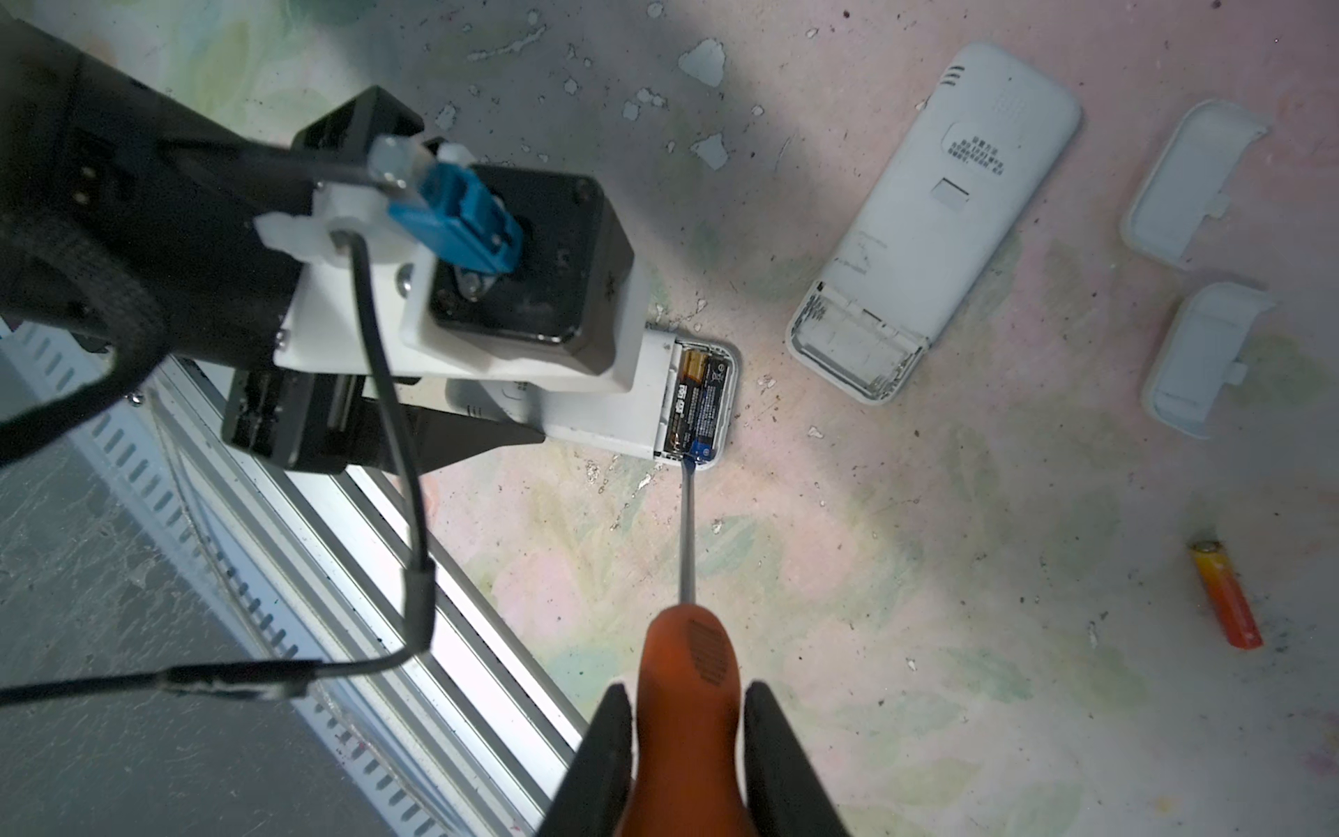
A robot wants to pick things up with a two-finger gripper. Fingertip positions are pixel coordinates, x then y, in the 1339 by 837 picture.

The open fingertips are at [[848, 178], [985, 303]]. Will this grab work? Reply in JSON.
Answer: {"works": true}

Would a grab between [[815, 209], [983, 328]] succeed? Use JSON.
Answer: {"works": true}

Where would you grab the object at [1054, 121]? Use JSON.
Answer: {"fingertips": [[840, 187], [996, 289]]}

